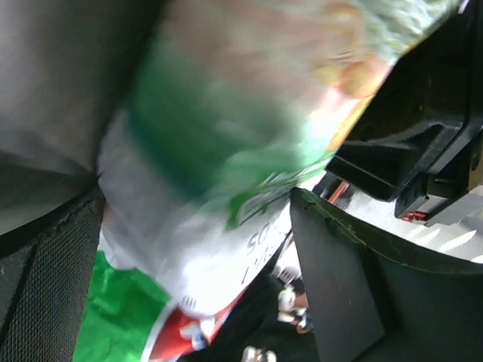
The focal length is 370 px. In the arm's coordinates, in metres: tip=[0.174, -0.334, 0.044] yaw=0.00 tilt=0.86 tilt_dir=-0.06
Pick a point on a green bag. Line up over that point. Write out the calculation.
Green bag: at (226, 133)
Spot straight below the gripper: (200, 189)
Error right in the image ≈ -0.002 m
Error up in the image ≈ 0.048 m
Image right, in the arm's axes = (cos(yaw), sin(yaw)) = (cos(0.00), sin(0.00)) = (1.000, 0.000)
Image up, in the arm's axes = (-sin(yaw), cos(yaw)) = (0.000, 1.000)
Move = error right * image right + error up * image up = -0.002 * (1.000, 0.000) + 0.048 * (0.000, 1.000) = (-0.002, 0.048) m
Target = tip + move = (0.174, -0.334) + (-0.002, 0.048) = (0.172, -0.286) m
Length of the move = sqrt((-0.002)^2 + 0.048^2) = 0.048 m
Lined up before the move (within 0.02 m)? 0.048 >= 0.02, so no
